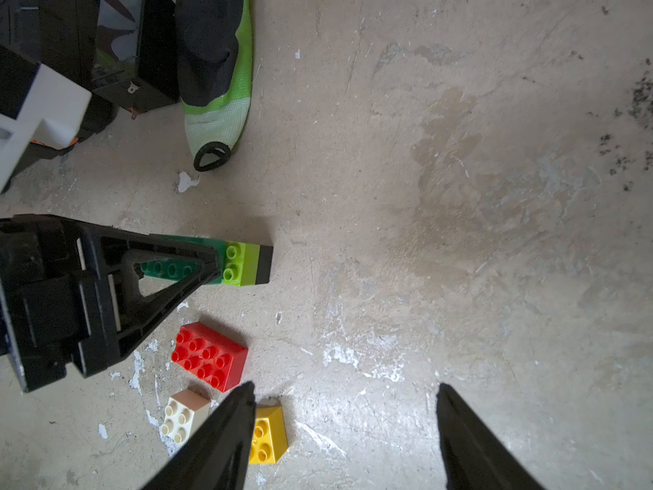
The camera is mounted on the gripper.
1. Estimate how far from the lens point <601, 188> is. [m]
approx. 0.164 m
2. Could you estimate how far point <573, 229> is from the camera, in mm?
approx. 168 mm
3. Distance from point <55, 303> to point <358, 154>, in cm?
approx. 20.0 cm
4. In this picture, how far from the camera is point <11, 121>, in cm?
approx. 13.3 cm
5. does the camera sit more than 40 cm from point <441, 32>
no
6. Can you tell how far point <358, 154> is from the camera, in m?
approx. 0.227 m
